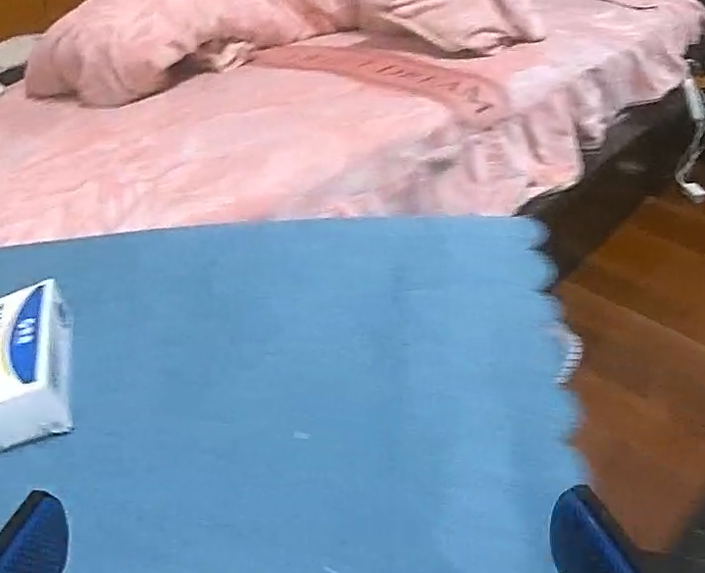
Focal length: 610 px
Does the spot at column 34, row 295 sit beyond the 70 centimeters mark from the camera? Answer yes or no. no
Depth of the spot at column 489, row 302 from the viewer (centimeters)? The depth is 32.3 centimeters.
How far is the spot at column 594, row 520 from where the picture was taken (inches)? 3.6 inches, roughly.
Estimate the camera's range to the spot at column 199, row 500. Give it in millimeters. The spot at column 199, row 500 sits about 231 millimeters away.
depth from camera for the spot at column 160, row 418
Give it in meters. I'd estimate 0.271 meters.
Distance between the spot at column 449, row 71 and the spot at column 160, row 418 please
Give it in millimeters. Straight line: 780 millimeters.
